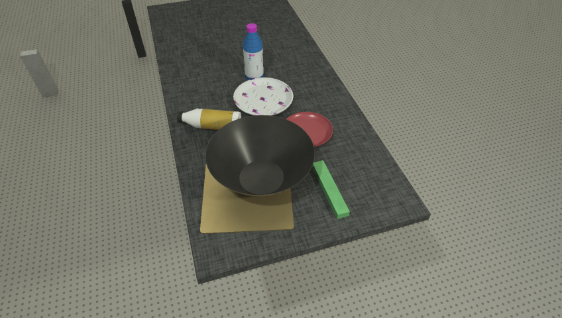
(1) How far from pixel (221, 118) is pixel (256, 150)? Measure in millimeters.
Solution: 141 mm.
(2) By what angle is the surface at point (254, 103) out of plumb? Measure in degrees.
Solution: 90°.
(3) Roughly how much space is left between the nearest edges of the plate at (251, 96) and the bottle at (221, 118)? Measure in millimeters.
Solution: 25 mm.
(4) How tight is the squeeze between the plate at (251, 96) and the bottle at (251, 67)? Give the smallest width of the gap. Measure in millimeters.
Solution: 7 mm.
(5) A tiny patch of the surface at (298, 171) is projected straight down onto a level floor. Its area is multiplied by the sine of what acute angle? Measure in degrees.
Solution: 38°.
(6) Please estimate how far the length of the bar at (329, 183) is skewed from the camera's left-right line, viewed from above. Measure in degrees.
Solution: 73°.
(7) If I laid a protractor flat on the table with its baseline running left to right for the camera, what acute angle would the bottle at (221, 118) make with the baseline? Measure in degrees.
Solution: 7°.
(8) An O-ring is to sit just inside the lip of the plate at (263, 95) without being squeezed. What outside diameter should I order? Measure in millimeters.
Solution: 171 mm.
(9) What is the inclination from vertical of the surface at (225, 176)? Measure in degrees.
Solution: 38°.
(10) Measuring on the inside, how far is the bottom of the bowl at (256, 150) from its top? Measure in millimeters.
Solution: 93 mm.
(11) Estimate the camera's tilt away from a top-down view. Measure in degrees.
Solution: 42°.
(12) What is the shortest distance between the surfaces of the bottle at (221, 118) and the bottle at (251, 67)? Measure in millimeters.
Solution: 191 mm.
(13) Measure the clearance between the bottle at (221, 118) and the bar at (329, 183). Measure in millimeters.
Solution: 230 mm.
